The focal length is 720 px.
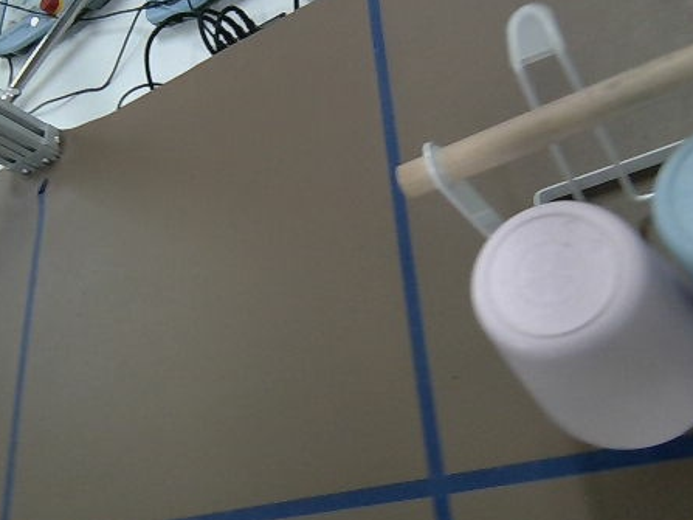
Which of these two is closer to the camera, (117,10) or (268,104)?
(268,104)

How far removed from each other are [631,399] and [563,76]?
0.852 feet

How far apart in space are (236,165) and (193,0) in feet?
1.154

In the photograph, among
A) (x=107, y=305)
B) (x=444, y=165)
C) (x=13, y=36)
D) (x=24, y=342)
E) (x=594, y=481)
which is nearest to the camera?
(x=444, y=165)

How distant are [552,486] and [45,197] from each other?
0.570 meters

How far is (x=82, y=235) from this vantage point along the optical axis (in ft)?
2.185

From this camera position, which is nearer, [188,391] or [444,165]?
[444,165]

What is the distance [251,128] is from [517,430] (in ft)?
1.071

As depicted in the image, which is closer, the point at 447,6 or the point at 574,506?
the point at 574,506

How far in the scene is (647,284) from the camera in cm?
22.1

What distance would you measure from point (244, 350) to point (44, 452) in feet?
0.715

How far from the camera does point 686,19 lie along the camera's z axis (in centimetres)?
41.5

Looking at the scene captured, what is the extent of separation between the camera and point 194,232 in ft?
1.912

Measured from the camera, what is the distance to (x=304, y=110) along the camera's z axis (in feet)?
1.837

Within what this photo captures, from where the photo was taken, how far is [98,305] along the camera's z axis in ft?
2.031

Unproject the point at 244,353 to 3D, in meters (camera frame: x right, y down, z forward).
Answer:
(-0.073, 0.066, 0.512)

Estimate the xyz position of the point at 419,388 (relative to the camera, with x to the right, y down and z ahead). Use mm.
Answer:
(43, 76, 430)

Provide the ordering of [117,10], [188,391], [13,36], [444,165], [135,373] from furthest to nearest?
1. [13,36]
2. [117,10]
3. [135,373]
4. [188,391]
5. [444,165]

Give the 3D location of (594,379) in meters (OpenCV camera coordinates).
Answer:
(0.078, 0.038, 0.234)

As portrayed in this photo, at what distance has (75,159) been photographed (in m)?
0.715

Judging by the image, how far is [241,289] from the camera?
1.751 ft

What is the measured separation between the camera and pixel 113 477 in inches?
21.29

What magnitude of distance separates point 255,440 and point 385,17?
326mm
